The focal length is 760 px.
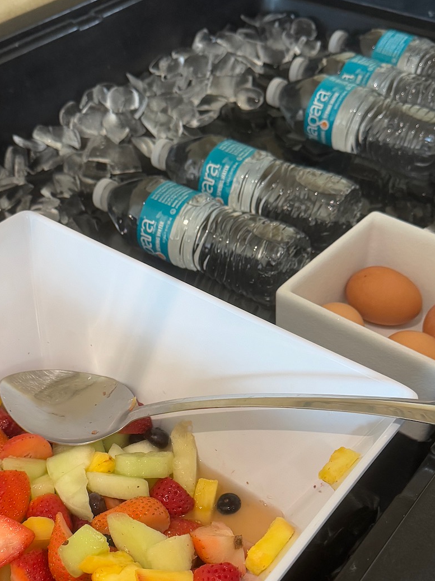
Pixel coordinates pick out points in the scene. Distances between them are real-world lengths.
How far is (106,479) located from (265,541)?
161 millimetres

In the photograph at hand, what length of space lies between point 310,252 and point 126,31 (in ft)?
1.56

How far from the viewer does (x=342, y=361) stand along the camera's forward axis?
65 cm

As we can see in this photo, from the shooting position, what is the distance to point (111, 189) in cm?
102

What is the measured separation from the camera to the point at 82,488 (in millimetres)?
668

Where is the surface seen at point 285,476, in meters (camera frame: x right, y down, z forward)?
(0.06, 0.17, 0.68)

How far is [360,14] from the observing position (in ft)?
4.51

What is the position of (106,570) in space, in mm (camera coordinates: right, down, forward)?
(-86, 217, 568)

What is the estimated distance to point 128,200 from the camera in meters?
1.01

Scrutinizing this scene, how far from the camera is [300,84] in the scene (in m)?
1.22

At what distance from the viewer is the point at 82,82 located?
1156mm

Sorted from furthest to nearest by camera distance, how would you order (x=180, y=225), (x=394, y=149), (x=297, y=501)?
1. (x=394, y=149)
2. (x=180, y=225)
3. (x=297, y=501)

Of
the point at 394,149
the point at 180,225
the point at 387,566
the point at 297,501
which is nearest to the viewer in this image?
the point at 387,566

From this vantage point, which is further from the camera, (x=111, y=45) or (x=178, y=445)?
(x=111, y=45)

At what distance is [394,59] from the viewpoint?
50.0 inches

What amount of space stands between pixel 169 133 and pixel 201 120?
6 cm

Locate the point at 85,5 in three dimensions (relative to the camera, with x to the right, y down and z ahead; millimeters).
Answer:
(-190, -405, 1140)

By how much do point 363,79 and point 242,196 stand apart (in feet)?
1.11

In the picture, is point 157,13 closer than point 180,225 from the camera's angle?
No

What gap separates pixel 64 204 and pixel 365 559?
651 mm

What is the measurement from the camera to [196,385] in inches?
29.3

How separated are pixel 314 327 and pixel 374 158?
0.43 metres
